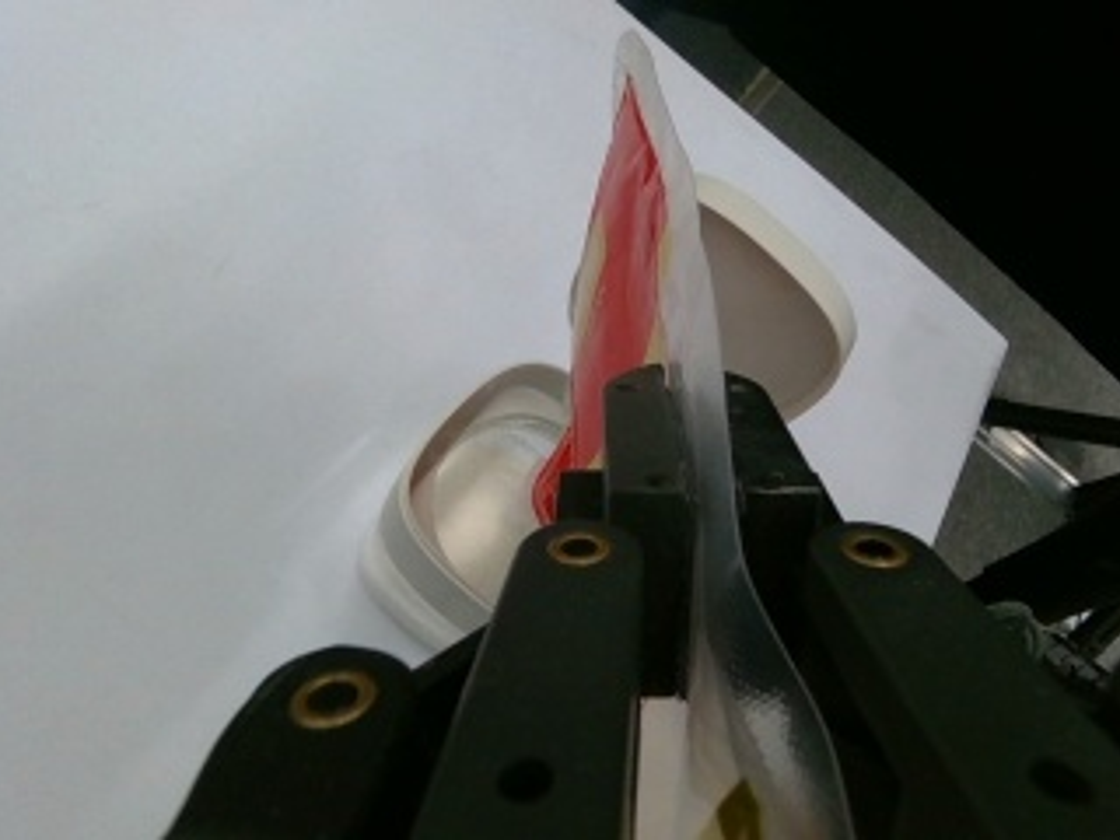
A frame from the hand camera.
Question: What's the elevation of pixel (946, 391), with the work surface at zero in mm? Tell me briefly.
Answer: Relative to the work surface, the height of pixel (946, 391) is 0 mm.

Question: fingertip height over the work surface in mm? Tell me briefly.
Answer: The tool tip's height over the work surface is 212 mm.

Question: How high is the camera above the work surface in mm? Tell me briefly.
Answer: The lens's height over the work surface is 305 mm.

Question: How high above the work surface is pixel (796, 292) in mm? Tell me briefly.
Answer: Pixel (796, 292) is 172 mm above the work surface.

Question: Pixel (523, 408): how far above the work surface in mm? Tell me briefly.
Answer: Pixel (523, 408) is 83 mm above the work surface.

